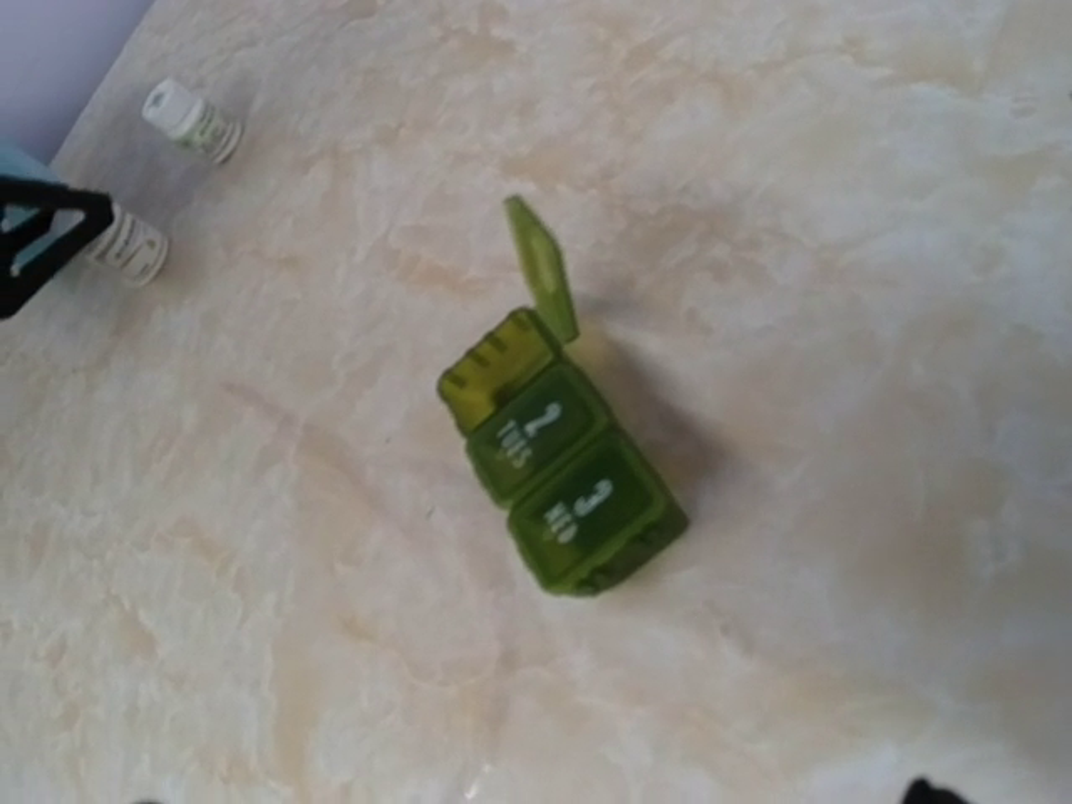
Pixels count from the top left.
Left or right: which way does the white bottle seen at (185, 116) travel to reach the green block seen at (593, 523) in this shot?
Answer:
right
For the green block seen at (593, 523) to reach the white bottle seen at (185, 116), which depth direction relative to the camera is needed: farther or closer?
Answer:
farther
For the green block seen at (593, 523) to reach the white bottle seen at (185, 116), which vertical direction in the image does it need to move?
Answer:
up
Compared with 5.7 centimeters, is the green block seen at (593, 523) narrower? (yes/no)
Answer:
yes
